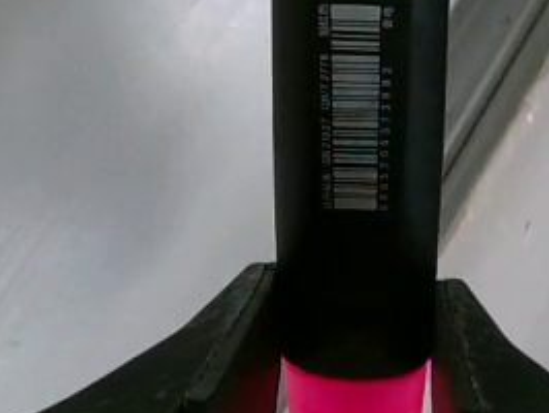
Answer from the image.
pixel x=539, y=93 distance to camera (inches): 15
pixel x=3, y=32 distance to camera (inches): 10
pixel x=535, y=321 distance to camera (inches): 17
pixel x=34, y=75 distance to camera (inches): 10
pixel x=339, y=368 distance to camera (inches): 6
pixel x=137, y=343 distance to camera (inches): 12
